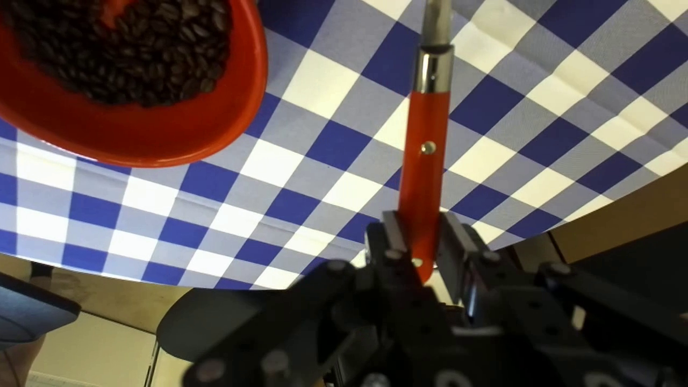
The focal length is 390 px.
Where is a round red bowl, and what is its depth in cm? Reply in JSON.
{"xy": [128, 134], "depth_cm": 25.5}
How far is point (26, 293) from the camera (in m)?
0.47
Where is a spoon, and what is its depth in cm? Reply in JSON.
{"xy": [427, 139], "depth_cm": 14.6}
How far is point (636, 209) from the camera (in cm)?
78.1
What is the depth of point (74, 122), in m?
0.24
